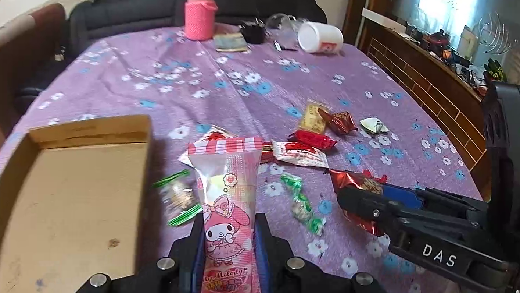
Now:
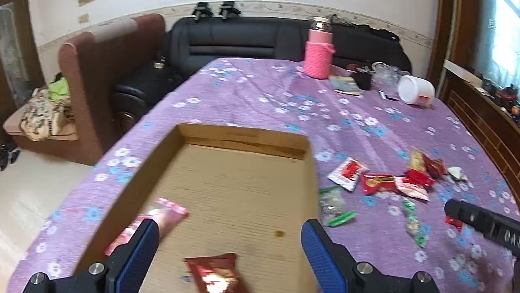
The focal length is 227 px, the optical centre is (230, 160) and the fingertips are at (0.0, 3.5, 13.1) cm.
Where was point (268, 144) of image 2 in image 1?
[108, 133]
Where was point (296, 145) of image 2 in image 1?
[134, 128]
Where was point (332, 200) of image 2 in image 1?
[172, 192]
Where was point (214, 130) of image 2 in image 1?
[56, 130]
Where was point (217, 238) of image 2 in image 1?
[56, 257]
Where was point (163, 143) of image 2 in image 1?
[14, 156]
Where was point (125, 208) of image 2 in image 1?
out of view
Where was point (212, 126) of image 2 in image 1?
[55, 126]
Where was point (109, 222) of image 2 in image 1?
out of view
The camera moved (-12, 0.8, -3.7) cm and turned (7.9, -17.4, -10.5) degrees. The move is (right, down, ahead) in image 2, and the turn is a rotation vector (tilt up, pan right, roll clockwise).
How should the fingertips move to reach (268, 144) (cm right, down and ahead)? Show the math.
In image 1: (108, 133)
Lens distortion: too large to triangulate
Estimated depth ~ 33.2 cm
Right of the camera = (x - centre x) * depth / focal length = (268 - 230) * 33.2 / 227 = 5.6 cm
Down from the camera = (y - centre y) * depth / focal length = (144 - 160) * 33.2 / 227 = -2.3 cm
Offset = (right, down, depth) - fingertips = (5.6, -2.3, 33.2) - (0.0, 3.5, 13.1) = (5.6, -5.8, 20.1) cm
If I closed now, would that point be between the fingertips? no
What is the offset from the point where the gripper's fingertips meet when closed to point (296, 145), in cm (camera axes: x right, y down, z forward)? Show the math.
In image 1: (134, 128)
Lens distortion: too large to triangulate
Estimated depth ~ 32.0 cm
Right of the camera ~ 9.5 cm
Down from the camera ~ -2.2 cm
Offset = (right, down, depth) - fingertips = (9.5, -2.2, 32.0) - (0.0, 3.5, 13.1) = (9.5, -5.7, 18.9) cm
If I closed now, would that point be between the fingertips? no
